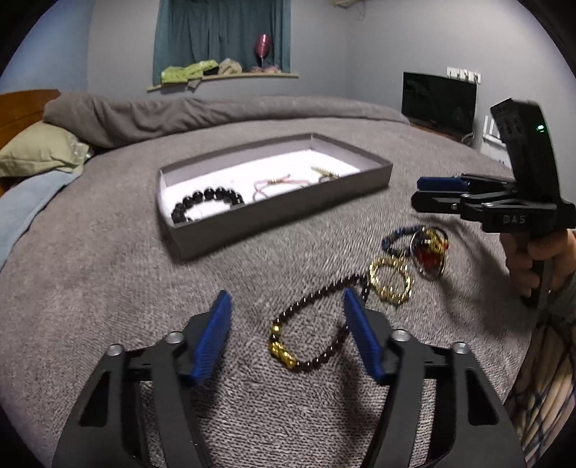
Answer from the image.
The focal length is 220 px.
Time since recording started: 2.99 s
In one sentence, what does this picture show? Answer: Two grippers are near beaded loops and a shallow box on a grey-covered bed.
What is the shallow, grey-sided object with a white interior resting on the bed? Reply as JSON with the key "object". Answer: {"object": "box"}
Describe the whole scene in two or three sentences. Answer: A shallow box with a white interior sits on a bed with a dark grey cover, holding a few bracelet-like loops. More beaded loops lie on the cover in front of it, and a gripper with black and blue parts reaches in from the bottom. Another black and blue gripper is held by a hand at the right, with a curtain and a dark screen in the background.
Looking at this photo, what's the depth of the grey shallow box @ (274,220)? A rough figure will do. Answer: Roughly 0.21m
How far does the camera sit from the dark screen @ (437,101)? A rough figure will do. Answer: Roughly 1.22m
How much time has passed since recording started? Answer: 2.99 s
